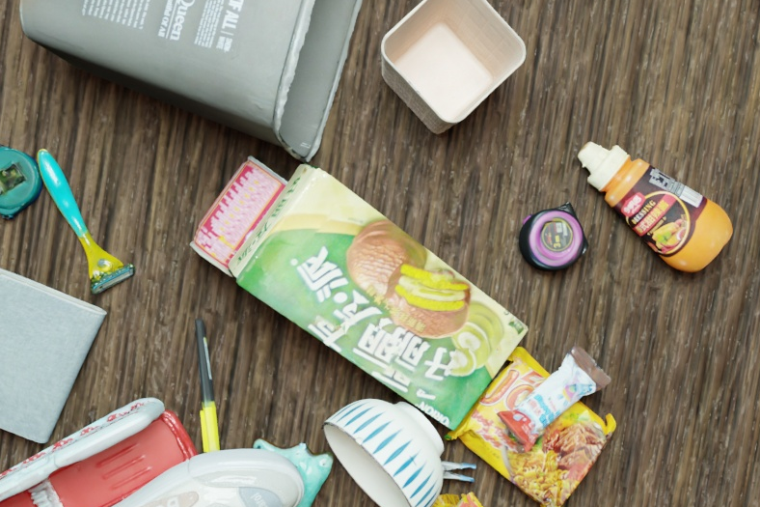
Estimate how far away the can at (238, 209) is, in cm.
77.1
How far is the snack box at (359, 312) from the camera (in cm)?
75.2
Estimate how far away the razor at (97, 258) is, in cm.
78.3
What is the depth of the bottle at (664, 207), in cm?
79.2
